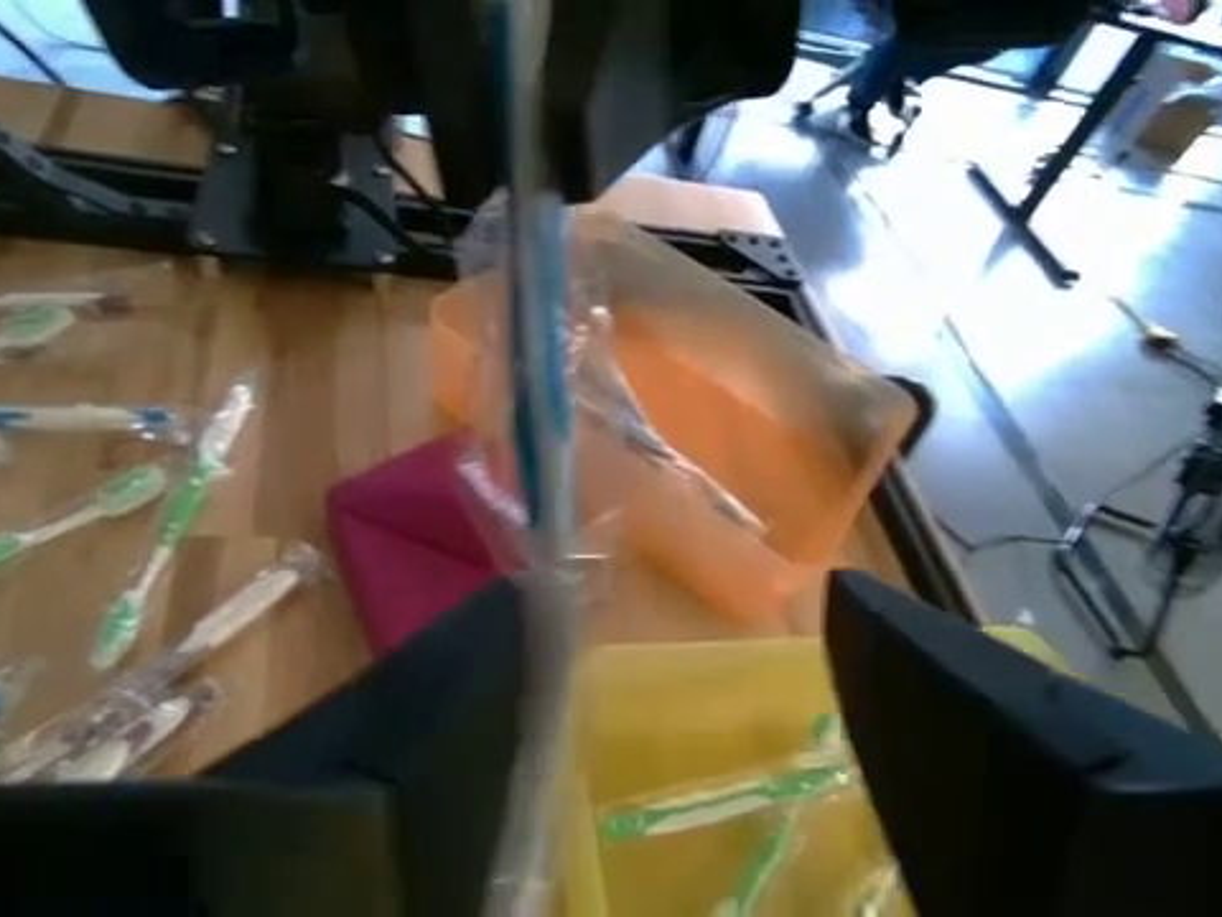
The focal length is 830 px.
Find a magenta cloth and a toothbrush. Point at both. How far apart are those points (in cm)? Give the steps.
Magenta cloth: at (418, 561), depth ≈ 40.6 cm
Toothbrush: at (184, 505), depth ≈ 40.2 cm
Offset in the image plane ≈ 11.8 cm
Depth offset = 40.6 − 40.2 = 0.4 cm
Distance = √(offset in the image plane² + depth offset²) = √(11.8² + 0.4²) = 11.8 cm
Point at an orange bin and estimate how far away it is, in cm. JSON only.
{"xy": [767, 408], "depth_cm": 56.9}
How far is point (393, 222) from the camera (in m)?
0.549
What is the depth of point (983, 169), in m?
3.267
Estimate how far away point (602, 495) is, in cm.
45.7
